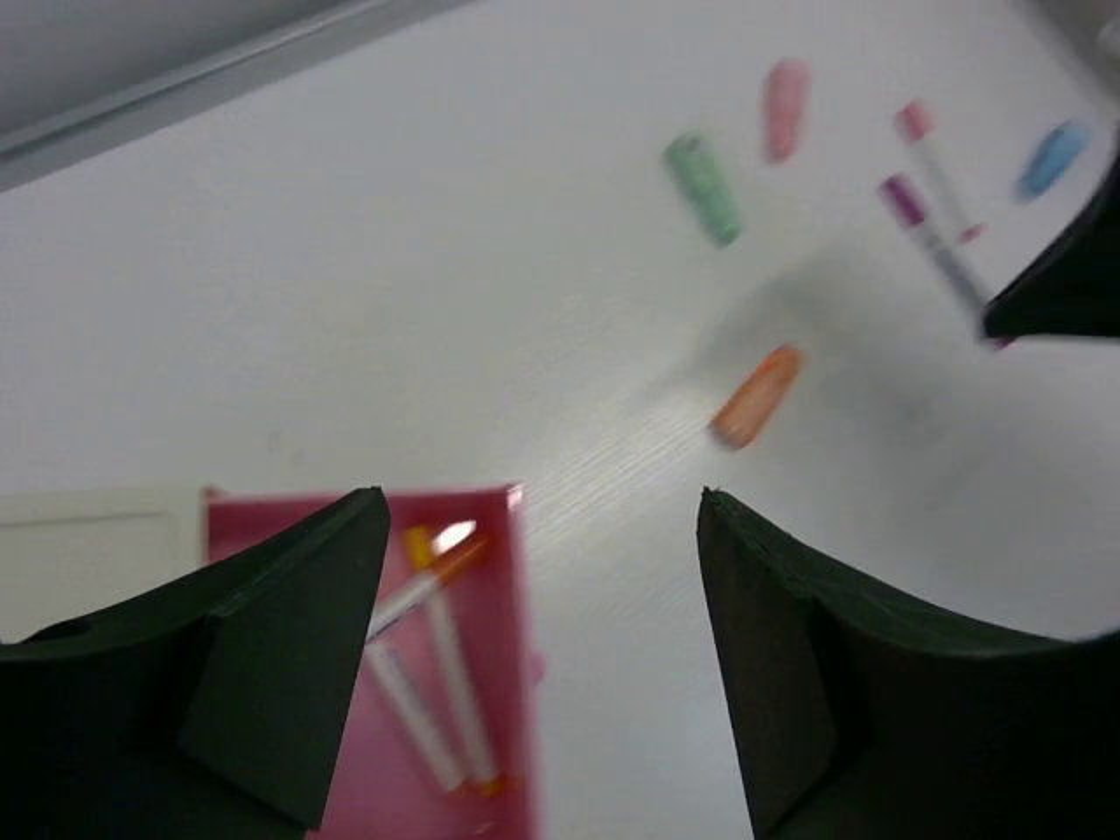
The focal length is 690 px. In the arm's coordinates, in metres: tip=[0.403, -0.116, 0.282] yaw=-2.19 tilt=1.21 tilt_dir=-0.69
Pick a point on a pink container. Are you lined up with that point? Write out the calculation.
Pink container: pixel (387, 795)
Where the gripper would land if lowered vertically: (482, 584)
Offset right in the picture ~ -0.037 m
Offset up in the picture ~ -0.088 m
Picture right, in the arm's axes = (cos(yaw), sin(yaw)) = (cos(-2.19), sin(-2.19)) = (-0.580, -0.814)
Picture up, in the arm's axes = (-sin(yaw), cos(yaw)) = (0.814, -0.580)
Move = offset right * picture right + offset up * picture up = -0.037 * (-0.580, -0.814) + (-0.088) * (0.814, -0.580) = (-0.050, 0.081) m
Target = tip + move = (0.403, -0.116) + (-0.050, 0.081) = (0.353, -0.035) m
Distance to move = sqrt((-0.050)**2 + 0.081**2) = 0.095 m
Lined up (within 0.02 m)? 0.095 >= 0.02, so no
